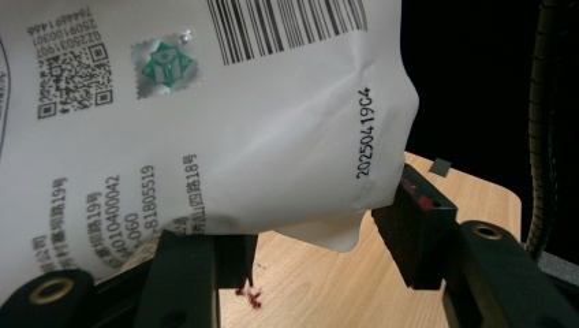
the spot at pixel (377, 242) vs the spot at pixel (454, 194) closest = The spot at pixel (377, 242).
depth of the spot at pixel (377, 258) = 24 cm.
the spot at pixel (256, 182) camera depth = 7 cm.
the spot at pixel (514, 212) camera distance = 32 cm.
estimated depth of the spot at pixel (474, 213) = 31 cm.
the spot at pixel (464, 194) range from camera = 34 cm.
